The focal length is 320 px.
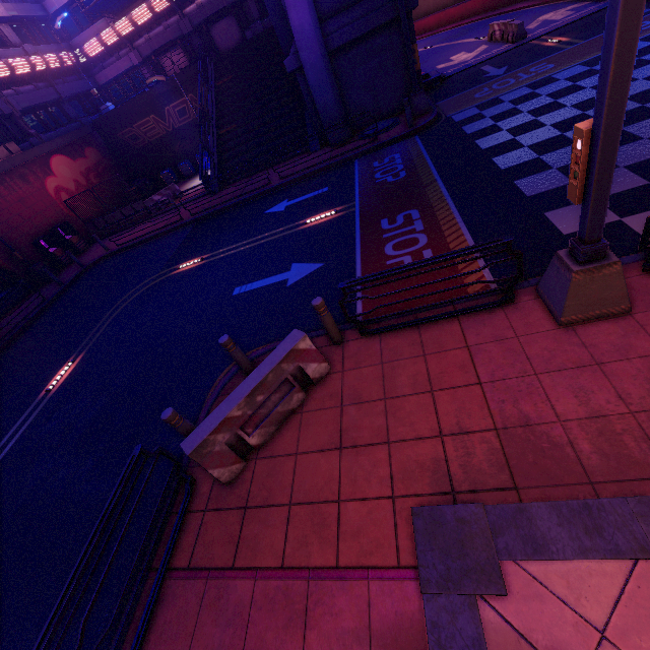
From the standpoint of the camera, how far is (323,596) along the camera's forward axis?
3.53 meters

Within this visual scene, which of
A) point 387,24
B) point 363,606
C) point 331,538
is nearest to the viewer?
point 363,606

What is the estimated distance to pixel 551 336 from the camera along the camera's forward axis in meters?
4.66

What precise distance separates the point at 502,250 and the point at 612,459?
2.85 m

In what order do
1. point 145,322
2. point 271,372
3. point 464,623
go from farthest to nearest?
1. point 145,322
2. point 271,372
3. point 464,623

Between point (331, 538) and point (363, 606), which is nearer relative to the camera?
point (363, 606)

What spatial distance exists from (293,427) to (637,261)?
19.5 ft

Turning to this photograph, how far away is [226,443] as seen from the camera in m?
4.86

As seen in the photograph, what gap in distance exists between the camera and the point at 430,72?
18.9 m

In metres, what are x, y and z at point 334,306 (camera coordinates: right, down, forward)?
(0.22, -0.43, 7.42)

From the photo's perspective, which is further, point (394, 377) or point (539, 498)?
point (394, 377)

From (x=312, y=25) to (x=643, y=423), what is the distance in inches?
691

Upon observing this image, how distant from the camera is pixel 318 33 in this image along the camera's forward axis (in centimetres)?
1384

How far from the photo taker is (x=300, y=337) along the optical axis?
5367 mm

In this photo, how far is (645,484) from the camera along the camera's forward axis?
318 cm

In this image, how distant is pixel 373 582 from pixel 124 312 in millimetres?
12066

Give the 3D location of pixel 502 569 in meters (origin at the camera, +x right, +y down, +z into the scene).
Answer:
(1.71, 2.36, 3.14)

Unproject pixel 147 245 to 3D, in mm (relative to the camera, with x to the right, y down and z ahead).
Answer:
(-9500, -4274, 17422)

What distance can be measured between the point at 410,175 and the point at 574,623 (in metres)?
11.1

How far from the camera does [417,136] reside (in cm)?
1330

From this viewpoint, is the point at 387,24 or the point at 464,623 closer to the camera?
the point at 464,623

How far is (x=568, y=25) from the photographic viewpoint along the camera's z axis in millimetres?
16375

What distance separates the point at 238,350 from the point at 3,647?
535 centimetres
